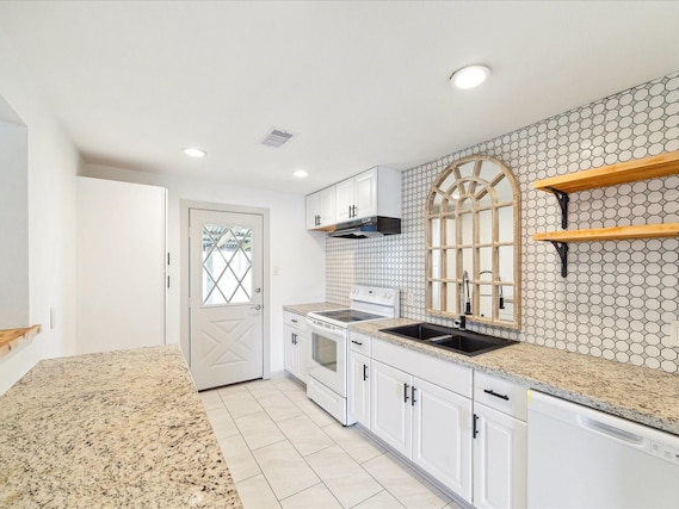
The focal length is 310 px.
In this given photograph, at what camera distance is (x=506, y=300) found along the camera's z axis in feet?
6.72

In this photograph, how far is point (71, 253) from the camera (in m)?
2.14

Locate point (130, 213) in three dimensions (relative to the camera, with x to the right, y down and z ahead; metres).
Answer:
(-1.60, -0.31, 2.45)

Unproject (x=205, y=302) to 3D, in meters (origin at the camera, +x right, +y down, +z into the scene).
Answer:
(-1.46, 0.53, 3.47)

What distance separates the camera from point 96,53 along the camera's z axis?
4.40 feet

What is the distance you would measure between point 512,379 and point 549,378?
15 centimetres

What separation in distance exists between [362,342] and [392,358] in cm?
35

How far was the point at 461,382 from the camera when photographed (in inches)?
66.8

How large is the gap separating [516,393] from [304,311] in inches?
91.9

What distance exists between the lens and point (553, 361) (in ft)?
5.15

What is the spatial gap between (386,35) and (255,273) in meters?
2.99

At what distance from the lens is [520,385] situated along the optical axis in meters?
1.43

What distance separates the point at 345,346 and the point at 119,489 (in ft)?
6.72

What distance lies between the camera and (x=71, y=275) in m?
2.14

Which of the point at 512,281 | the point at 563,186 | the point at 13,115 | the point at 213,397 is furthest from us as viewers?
the point at 213,397

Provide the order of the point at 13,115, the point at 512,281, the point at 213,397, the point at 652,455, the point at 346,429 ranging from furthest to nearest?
the point at 213,397, the point at 346,429, the point at 512,281, the point at 13,115, the point at 652,455

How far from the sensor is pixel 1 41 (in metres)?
1.21

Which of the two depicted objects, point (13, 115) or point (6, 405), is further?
point (13, 115)

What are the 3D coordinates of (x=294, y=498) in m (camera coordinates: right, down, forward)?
(-0.27, 1.46, 1.86)

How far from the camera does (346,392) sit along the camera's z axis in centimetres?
261

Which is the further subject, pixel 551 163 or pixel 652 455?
pixel 551 163

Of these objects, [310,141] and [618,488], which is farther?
[310,141]

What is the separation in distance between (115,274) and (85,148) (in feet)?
3.33
